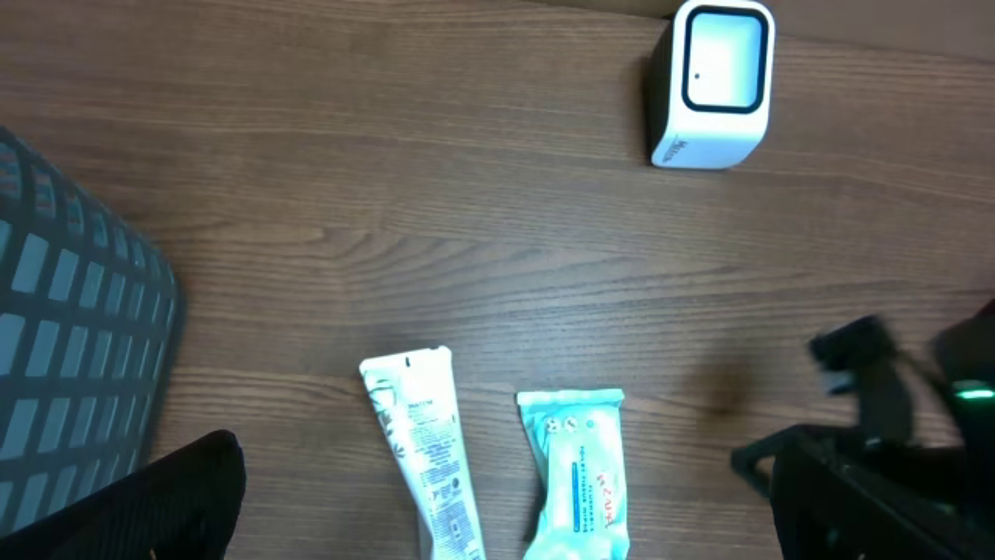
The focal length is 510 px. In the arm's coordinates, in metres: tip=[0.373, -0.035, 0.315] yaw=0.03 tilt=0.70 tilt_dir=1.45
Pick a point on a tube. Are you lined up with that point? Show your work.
Tube: at (406, 378)
Where the gripper would land if lowered vertically: (449, 417)
Error right in the image ≈ -0.033 m
Error up in the image ≈ 0.028 m
Image right, in the arm's axes = (cos(yaw), sin(yaw)) = (cos(0.03), sin(0.03)) = (1.000, 0.030)
Image up, in the arm's axes = (-sin(yaw), cos(yaw)) = (-0.030, 1.000)
Move = error right × image right + error up × image up = -0.033 × (1.000, 0.030) + 0.028 × (-0.030, 1.000) = (-0.034, 0.027) m
Target = tip + move = (0.373, -0.035) + (-0.034, 0.027) = (0.339, -0.008) m
Distance to move = √((-0.034)² + 0.027²) = 0.043 m
Lined up (within 0.02 m)? 0.043 ≥ 0.02, so no
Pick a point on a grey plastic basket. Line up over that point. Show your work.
Grey plastic basket: at (90, 302)
Where the gripper would land if lowered vertically: (449, 417)
Error right in the image ≈ -0.196 m
Error up in the image ≈ 0.060 m
Image right, in the arm's axes = (cos(yaw), sin(yaw)) = (cos(0.03), sin(0.03)) = (1.000, 0.030)
Image up, in the arm's axes = (-sin(yaw), cos(yaw)) = (-0.030, 1.000)
Move = error right × image right + error up × image up = -0.196 × (1.000, 0.030) + 0.060 × (-0.030, 1.000) = (-0.198, 0.054) m
Target = tip + move = (0.373, -0.035) + (-0.198, 0.054) = (0.175, 0.019) m
Distance to move = √((-0.198)² + 0.054²) = 0.205 m
Lined up before the move (within 0.02 m)? 0.205 ≥ 0.02, so no
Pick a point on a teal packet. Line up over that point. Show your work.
Teal packet: at (571, 420)
Where the gripper would land if lowered vertically: (449, 417)
Error right in the image ≈ 0.095 m
Error up in the image ≈ -0.003 m
Image right, in the arm's axes = (cos(yaw), sin(yaw)) = (cos(0.03), sin(0.03)) = (1.000, 0.030)
Image up, in the arm's axes = (-sin(yaw), cos(yaw)) = (-0.030, 1.000)
Move = error right × image right + error up × image up = 0.095 × (1.000, 0.030) + (-0.003) × (-0.030, 1.000) = (0.095, 0.000) m
Target = tip + move = (0.373, -0.035) + (0.095, 0.000) = (0.468, -0.035) m
Distance to move = √(0.095² + 0.000²) = 0.095 m
Lined up before the move (within 0.02 m)? 0.095 ≥ 0.02, so no
